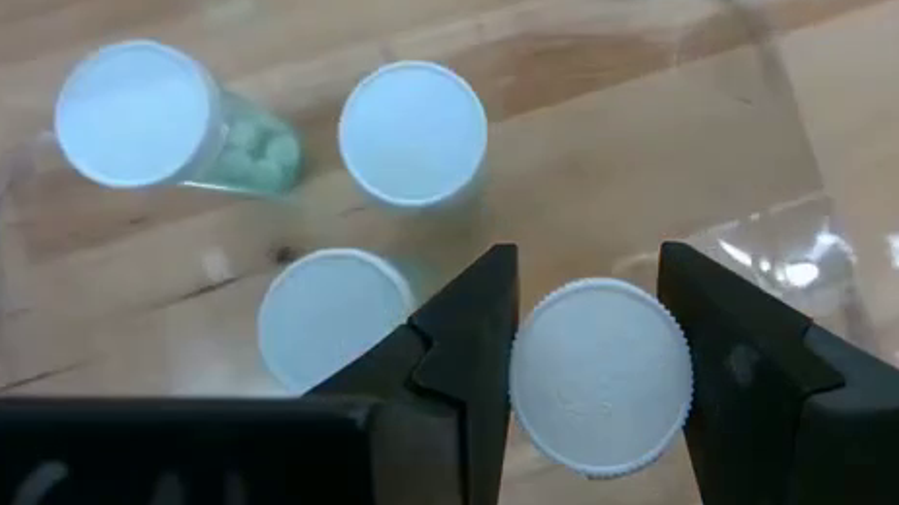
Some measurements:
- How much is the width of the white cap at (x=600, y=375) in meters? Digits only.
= 0.025
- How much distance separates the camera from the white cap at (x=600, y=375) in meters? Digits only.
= 0.084
